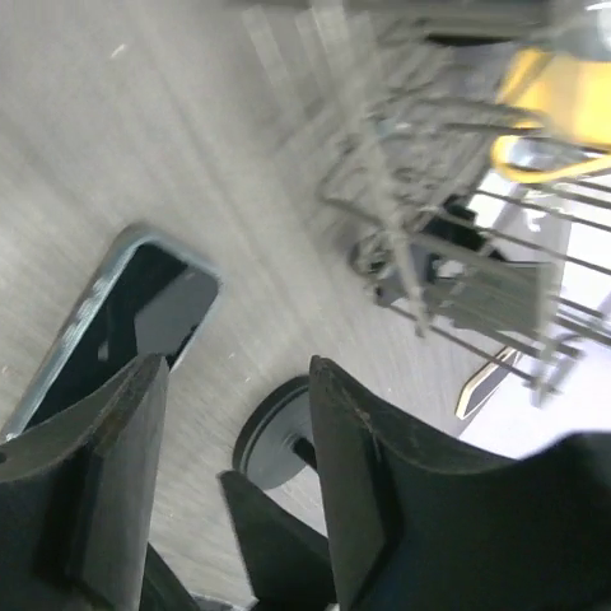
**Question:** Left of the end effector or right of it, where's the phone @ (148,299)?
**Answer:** left

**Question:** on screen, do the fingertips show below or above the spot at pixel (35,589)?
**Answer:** above

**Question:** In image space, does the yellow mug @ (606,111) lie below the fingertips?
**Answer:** no

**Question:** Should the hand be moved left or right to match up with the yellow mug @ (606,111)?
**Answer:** right

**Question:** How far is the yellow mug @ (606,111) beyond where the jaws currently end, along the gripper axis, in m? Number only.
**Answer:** 0.195

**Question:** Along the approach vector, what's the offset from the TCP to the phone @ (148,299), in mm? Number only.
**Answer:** 89

